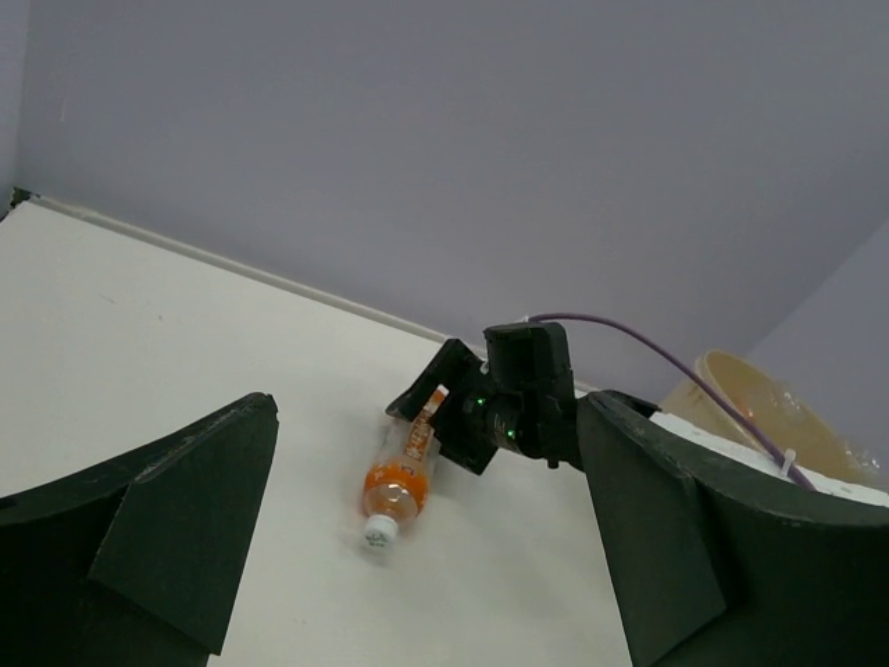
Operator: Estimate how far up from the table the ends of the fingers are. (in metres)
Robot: around 0.345 m
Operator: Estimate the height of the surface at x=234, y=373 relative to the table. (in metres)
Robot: around 0.000 m
